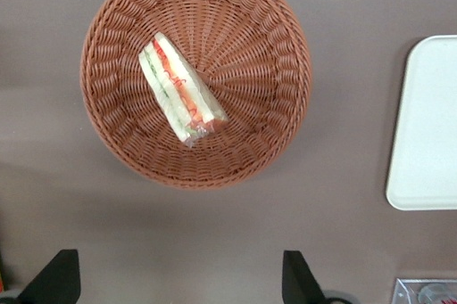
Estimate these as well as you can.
### Determine if the end effector, advanced 20 cm along its pointing direction, would still be short of the wicker basket at pixel (229, 23).
1) No 2) Yes
2)

### how to center the jaws on the wicker basket at pixel (229, 23)? left or right, up or down, how much
1) 4.1 cm left, then 16.1 cm up 2) 4.1 cm right, then 16.1 cm down 3) 4.1 cm right, then 16.1 cm up 4) 4.1 cm left, then 16.1 cm down
3)

